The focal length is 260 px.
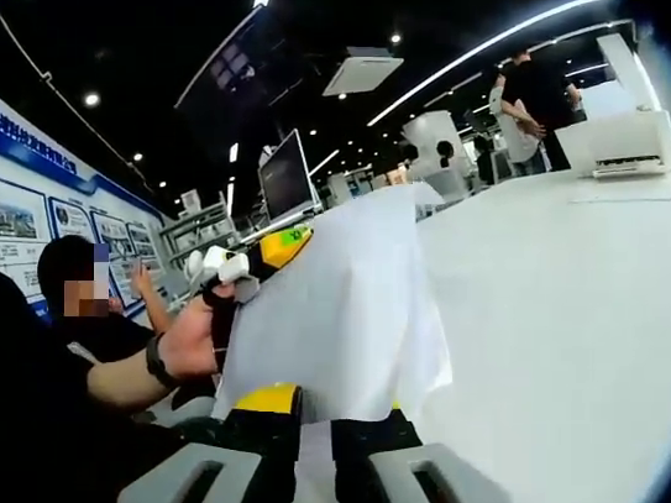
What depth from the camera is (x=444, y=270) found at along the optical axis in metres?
0.309

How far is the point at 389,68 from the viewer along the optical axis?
9.384 ft

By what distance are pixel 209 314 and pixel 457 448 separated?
24.7 centimetres

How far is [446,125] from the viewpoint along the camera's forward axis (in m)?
5.574

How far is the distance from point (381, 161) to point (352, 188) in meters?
0.813

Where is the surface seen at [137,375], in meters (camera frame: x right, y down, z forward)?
(-0.240, 0.149, 0.223)

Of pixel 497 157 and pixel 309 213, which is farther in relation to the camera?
pixel 497 157

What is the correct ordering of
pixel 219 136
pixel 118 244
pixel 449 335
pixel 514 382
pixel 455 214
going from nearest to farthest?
pixel 514 382, pixel 449 335, pixel 455 214, pixel 219 136, pixel 118 244

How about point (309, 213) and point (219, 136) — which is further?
point (219, 136)

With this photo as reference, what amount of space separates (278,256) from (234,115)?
805 mm

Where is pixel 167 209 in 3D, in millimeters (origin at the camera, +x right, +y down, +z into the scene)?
(-3633, -979, 4788)

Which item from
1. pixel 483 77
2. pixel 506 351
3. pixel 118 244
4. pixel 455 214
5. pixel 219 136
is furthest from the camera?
pixel 483 77

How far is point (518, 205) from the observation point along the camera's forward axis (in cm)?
47.1

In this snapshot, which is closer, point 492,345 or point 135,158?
point 492,345

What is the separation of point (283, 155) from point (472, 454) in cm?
84.5

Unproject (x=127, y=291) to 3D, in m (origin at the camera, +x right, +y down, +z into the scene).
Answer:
(-2.141, 0.380, 2.048)

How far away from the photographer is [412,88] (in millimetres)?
4108

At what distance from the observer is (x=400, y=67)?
3.339 meters

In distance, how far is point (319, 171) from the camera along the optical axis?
5.188 m

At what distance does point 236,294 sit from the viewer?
23.4 centimetres

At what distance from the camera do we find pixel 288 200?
827 mm

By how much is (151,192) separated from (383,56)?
4606 mm

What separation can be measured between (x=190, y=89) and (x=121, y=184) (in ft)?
10.487
